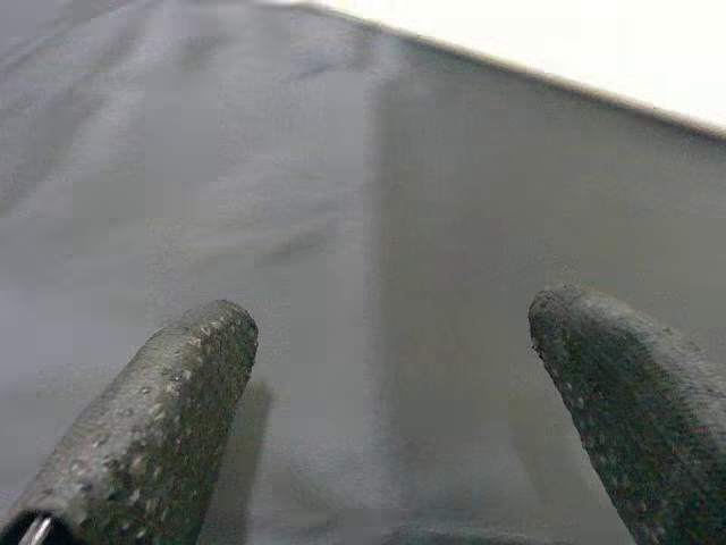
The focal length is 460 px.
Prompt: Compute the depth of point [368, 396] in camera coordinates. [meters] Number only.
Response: 0.13

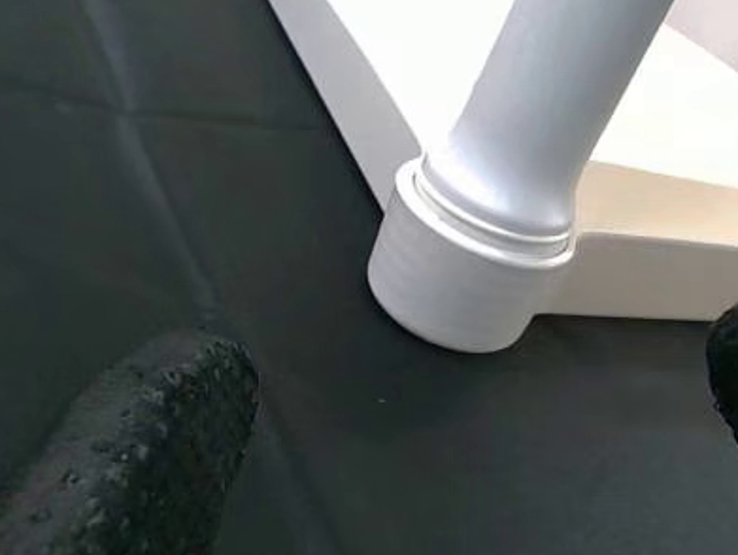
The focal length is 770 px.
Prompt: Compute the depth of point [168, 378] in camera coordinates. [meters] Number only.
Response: 0.08

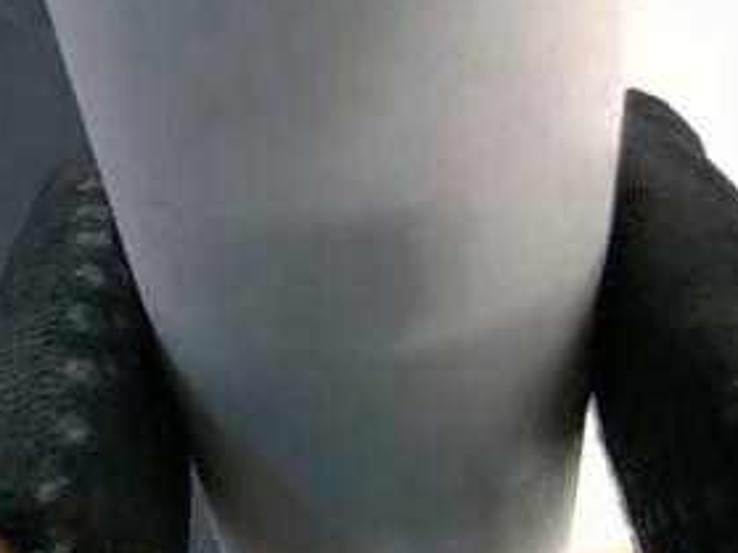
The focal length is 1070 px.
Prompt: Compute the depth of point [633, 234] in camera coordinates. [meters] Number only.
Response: 0.07

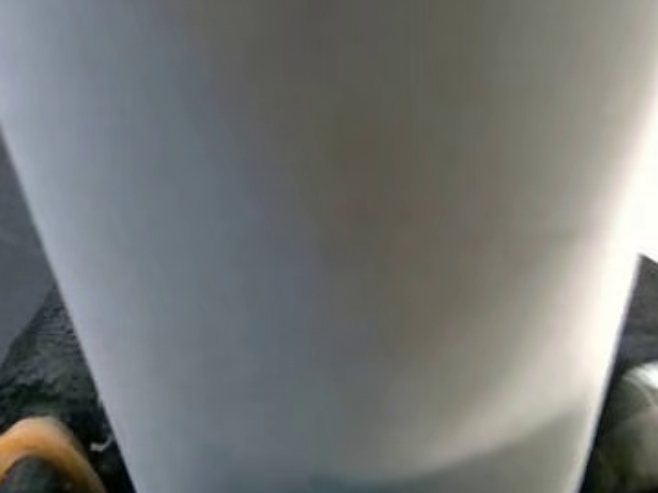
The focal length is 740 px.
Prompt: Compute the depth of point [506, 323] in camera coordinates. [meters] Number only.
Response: 0.06

